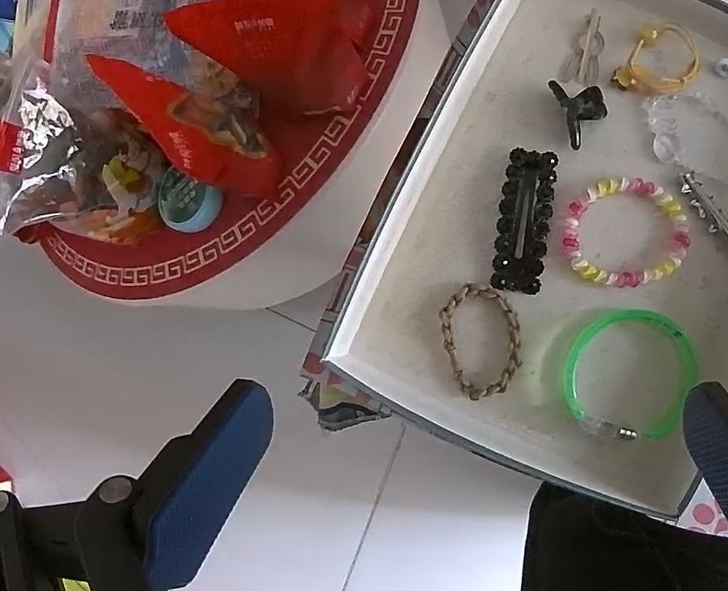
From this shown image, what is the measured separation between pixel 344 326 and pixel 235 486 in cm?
17.0

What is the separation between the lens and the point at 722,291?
220mm

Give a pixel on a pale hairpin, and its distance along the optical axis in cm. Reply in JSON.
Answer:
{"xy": [585, 51], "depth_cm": 24.6}

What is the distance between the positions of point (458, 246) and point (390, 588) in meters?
0.816

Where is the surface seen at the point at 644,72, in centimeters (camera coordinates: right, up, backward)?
(15.9, 12.9, -23.2)

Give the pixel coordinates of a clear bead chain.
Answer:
(706,135)

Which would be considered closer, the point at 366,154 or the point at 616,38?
the point at 616,38

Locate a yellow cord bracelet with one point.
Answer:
(662, 59)

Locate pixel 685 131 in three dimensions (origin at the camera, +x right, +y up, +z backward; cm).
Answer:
(18.1, 9.2, -22.8)

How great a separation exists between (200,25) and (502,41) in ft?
0.885

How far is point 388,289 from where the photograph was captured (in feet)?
0.925

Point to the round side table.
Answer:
(392, 143)

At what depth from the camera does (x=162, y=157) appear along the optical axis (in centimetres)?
55.1

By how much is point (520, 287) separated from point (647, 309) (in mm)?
71

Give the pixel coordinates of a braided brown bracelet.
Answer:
(481,340)

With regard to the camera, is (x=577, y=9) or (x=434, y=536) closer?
(x=577, y=9)

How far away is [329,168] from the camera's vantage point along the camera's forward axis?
0.520 metres

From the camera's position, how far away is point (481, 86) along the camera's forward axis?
0.269m

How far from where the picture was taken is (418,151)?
24.9cm

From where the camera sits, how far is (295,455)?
0.897 meters

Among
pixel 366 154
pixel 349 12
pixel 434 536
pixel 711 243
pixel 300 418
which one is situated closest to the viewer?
pixel 711 243

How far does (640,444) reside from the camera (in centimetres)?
23.0

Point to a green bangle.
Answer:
[634,369]
